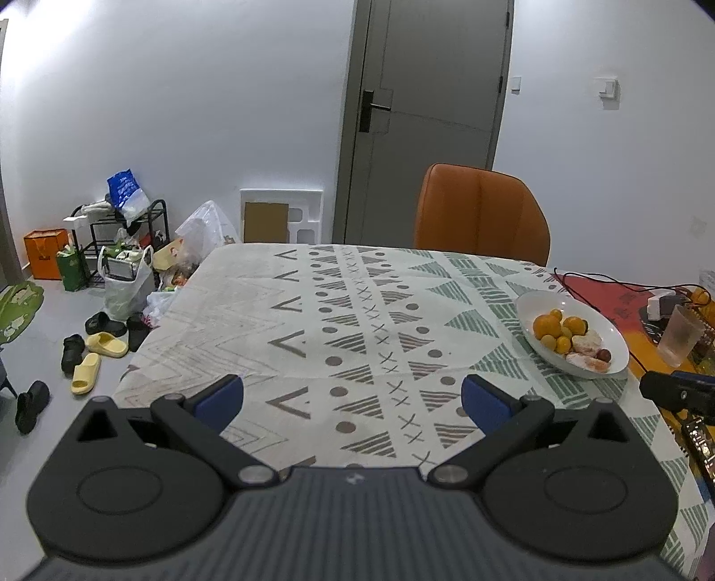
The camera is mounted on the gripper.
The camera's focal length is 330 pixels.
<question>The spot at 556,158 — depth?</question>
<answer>117.5 centimetres</answer>
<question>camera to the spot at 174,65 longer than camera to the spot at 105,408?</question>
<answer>Yes</answer>
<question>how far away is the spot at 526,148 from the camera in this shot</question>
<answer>139.1 centimetres</answer>
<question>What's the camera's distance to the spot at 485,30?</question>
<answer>130.4 centimetres</answer>
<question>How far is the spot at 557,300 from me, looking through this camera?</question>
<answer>48.6 centimetres</answer>
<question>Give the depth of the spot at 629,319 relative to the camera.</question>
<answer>53.4 centimetres</answer>
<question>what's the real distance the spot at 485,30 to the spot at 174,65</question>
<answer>172.7 centimetres</answer>
